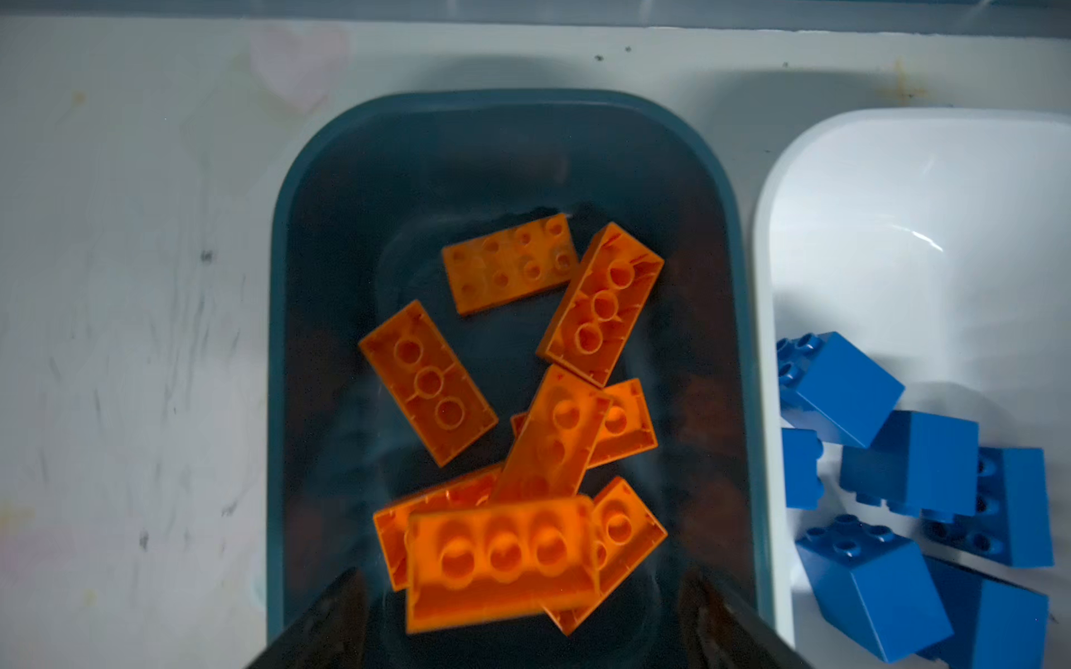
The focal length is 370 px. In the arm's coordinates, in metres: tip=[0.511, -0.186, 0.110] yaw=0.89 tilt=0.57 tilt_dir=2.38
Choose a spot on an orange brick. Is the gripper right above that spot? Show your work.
Orange brick: pixel (410, 356)
Going straight down, the gripper lands at: (516, 549)
Offset right in the image ≈ -0.046 m
Offset up in the image ≈ 0.060 m
Image right, in the arm's axes = (cos(yaw), sin(yaw)) = (cos(0.89), sin(0.89)) = (0.629, 0.777)
Image up, in the arm's axes = (-sin(yaw), cos(yaw)) = (-0.777, 0.629)
Move = offset right × image right + offset up × image up = -0.046 × (0.629, 0.777) + 0.060 × (-0.777, 0.629) = (-0.076, 0.002) m
New position = tip + move = (0.511, -0.186) + (-0.076, 0.002) = (0.435, -0.184) m
Distance to move = √((-0.076)² + 0.002²) = 0.076 m
Lined up (within 0.02 m)? 0.076 ≥ 0.02, so no
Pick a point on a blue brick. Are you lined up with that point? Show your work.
Blue brick: pixel (872, 583)
Going straight down, the gripper lands at: (516, 549)
Offset right in the image ≈ 0.153 m
Offset up in the image ≈ -0.032 m
Image right, in the arm's axes = (cos(yaw), sin(yaw)) = (cos(0.89), sin(0.89)) = (0.629, 0.777)
Image up, in the arm's axes = (-sin(yaw), cos(yaw)) = (-0.777, 0.629)
Move = offset right × image right + offset up × image up = 0.153 × (0.629, 0.777) + (-0.032) × (-0.777, 0.629) = (0.121, 0.099) m
New position = tip + move = (0.511, -0.186) + (0.121, 0.099) = (0.632, -0.087) m
Distance to move = √(0.121² + 0.099²) = 0.156 m
Lined up (within 0.02 m)? 0.156 ≥ 0.02, so no
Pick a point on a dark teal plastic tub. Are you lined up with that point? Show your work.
Dark teal plastic tub: pixel (425, 170)
Going straight down, the gripper lands at: (516, 549)
Offset right in the image ≈ -0.038 m
Offset up in the image ≈ 0.135 m
Image right, in the arm's axes = (cos(yaw), sin(yaw)) = (cos(0.89), sin(0.89)) = (0.629, 0.777)
Image up, in the arm's axes = (-sin(yaw), cos(yaw)) = (-0.777, 0.629)
Move = offset right × image right + offset up × image up = -0.038 × (0.629, 0.777) + 0.135 × (-0.777, 0.629) = (-0.129, 0.055) m
New position = tip + move = (0.511, -0.186) + (-0.129, 0.055) = (0.382, -0.131) m
Distance to move = √((-0.129)² + 0.055²) = 0.140 m
Lined up (within 0.02 m)? 0.140 ≥ 0.02, so no
